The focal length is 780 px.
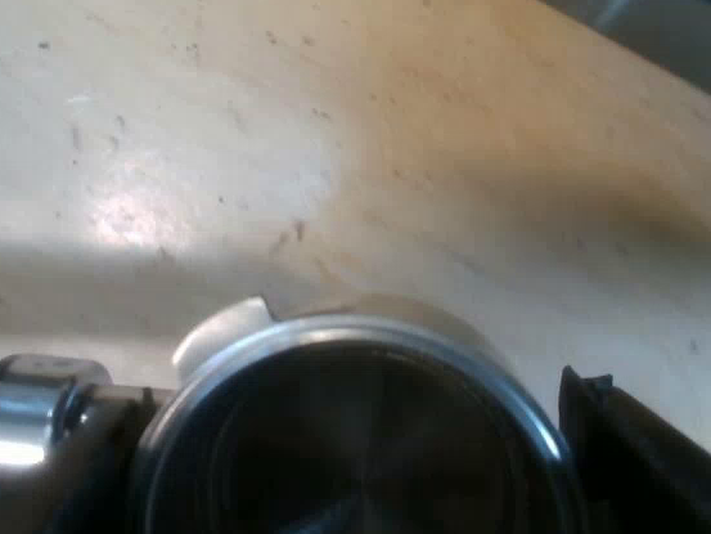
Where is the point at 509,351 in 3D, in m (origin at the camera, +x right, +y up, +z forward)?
(0.036, -0.020, 0.181)

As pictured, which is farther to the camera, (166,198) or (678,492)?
(166,198)

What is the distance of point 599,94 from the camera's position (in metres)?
0.169

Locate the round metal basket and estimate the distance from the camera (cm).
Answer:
(354,466), 11.7 cm

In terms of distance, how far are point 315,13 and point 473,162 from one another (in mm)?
46

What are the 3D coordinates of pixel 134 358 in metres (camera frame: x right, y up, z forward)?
(-0.053, -0.022, 0.186)

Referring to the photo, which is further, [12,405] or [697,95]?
[697,95]

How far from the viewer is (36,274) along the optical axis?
0.602ft

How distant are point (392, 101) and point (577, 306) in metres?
0.062

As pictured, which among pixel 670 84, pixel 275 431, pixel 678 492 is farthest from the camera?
pixel 670 84

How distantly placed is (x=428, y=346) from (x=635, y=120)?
93mm

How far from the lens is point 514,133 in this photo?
17.1 centimetres

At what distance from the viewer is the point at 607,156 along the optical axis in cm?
17.1

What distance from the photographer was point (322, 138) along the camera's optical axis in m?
0.174

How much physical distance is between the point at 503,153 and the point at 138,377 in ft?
0.327

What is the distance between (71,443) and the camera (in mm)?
91

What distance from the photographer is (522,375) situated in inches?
7.17

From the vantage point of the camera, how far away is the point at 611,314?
0.584ft
